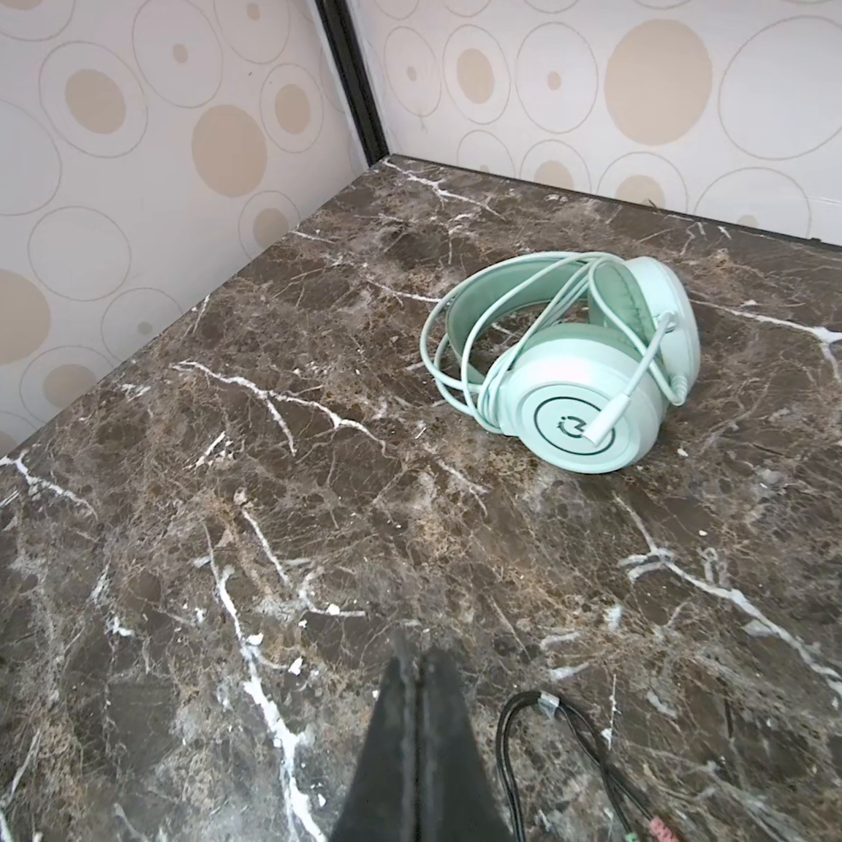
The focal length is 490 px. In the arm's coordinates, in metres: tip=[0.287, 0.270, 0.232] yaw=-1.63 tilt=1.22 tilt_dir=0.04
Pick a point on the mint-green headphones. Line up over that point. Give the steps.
Mint-green headphones: at (577, 368)
Going straight down, the gripper lands at: (525, 799)
Gap right in the image: about 0.067 m
Gap up in the image: about 0.181 m
Image right, in the arm's axes = (cos(yaw), sin(yaw)) = (cos(-1.63), sin(-1.63)) = (-0.059, -0.998)
Image up, in the arm's axes = (-sin(yaw), cos(yaw)) = (0.998, -0.059)
Move = gap right * image right + gap up * image up = 0.067 * (-0.059, -0.998) + 0.181 * (0.998, -0.059) = (0.177, -0.078) m
Target = tip + move = (0.287, 0.270) + (0.177, -0.078) = (0.464, 0.192) m
Length of the move = sqrt(0.177^2 + (-0.078)^2) = 0.193 m
Lined up already (within 0.02 m)? 0.193 >= 0.02, so no
